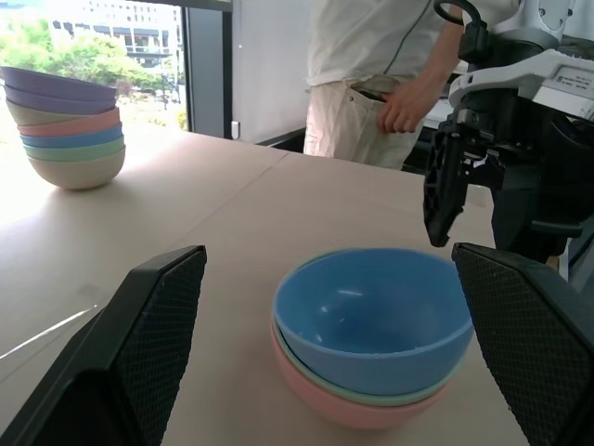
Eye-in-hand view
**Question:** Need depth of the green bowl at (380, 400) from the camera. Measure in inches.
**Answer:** 7.8 in or so.

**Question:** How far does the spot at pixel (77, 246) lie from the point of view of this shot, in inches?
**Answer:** Around 16.1 in.

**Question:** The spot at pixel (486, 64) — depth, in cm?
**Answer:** I'd say 25.4 cm.

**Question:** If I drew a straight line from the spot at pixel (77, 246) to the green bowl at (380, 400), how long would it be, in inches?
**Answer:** It comes to 14.5 in.

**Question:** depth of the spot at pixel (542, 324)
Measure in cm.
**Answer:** 6.6 cm.

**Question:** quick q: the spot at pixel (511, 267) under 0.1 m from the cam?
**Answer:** Yes.

